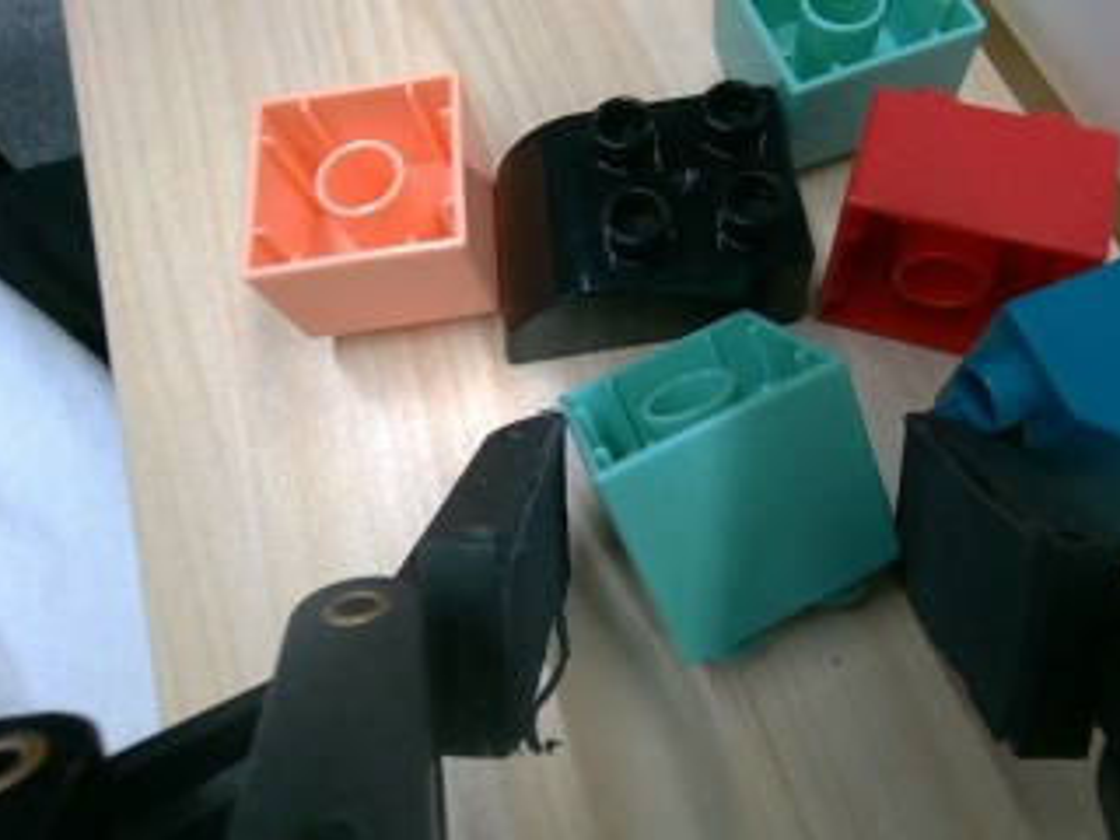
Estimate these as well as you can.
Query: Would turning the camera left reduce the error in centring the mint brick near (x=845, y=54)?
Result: no
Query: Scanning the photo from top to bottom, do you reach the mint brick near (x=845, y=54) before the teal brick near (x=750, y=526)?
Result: yes
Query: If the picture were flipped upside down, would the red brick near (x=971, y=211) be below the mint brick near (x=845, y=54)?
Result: no
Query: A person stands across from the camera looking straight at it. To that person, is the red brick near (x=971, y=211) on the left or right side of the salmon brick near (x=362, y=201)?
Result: left
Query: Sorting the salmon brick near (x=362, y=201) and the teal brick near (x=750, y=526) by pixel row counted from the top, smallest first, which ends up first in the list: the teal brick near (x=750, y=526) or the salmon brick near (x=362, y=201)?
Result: the salmon brick
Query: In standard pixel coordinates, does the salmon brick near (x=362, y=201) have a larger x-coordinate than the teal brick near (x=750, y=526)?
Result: no
